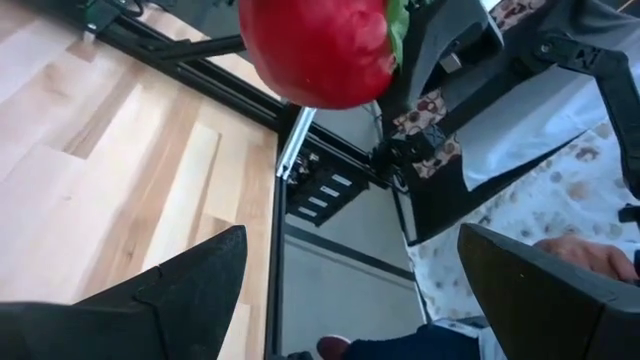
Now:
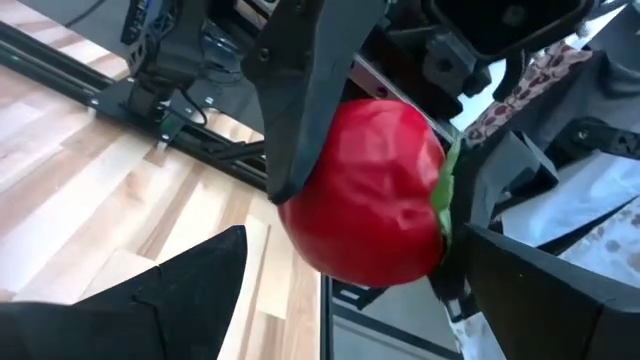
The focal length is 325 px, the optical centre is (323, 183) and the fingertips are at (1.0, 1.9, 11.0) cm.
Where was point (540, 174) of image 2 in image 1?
[486, 33]
